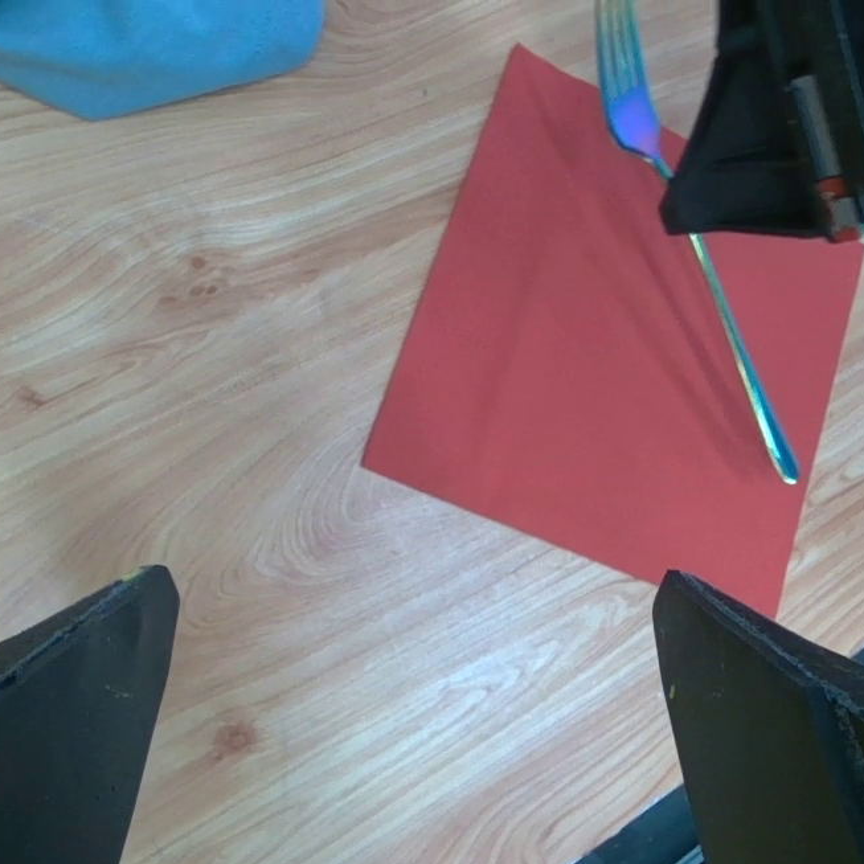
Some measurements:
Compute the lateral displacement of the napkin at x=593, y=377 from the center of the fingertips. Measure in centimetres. right by 7.5 cm
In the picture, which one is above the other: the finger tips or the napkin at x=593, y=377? the napkin at x=593, y=377
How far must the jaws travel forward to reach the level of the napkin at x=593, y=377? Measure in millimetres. 193 mm
